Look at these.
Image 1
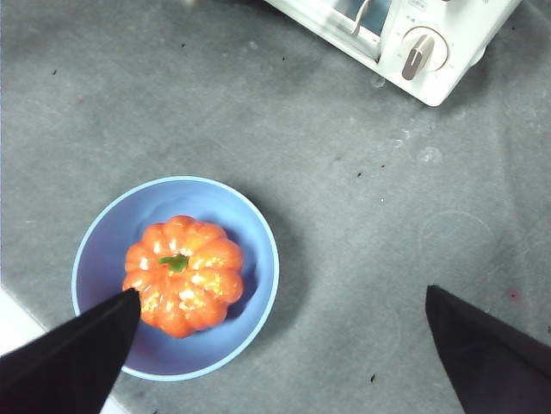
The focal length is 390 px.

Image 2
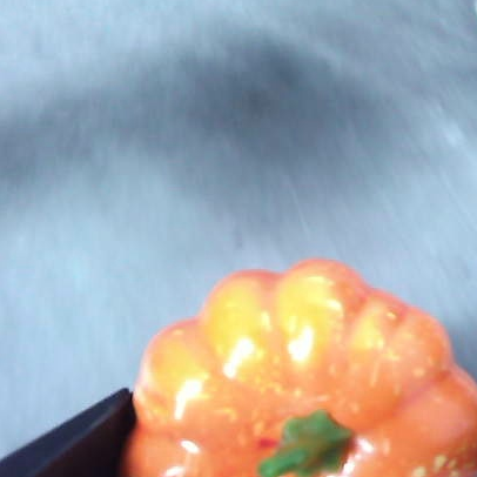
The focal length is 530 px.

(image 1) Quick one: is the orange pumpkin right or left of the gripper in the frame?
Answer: Left
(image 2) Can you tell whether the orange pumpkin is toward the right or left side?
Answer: Right
